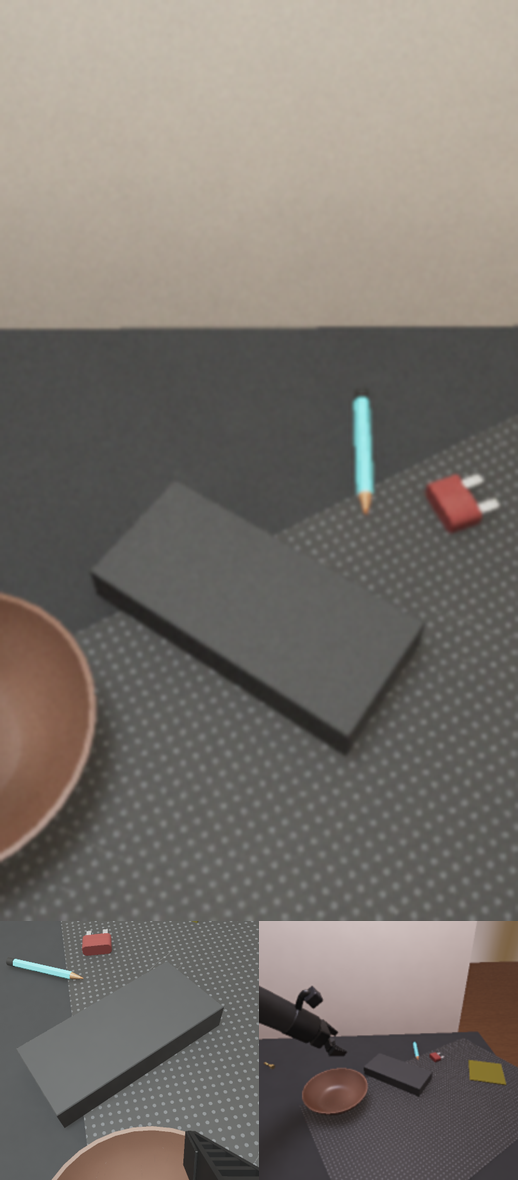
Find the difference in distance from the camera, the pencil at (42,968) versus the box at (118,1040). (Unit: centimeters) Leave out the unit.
9.2

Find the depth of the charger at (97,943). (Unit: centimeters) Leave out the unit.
40.2

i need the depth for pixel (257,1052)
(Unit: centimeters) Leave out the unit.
32.1

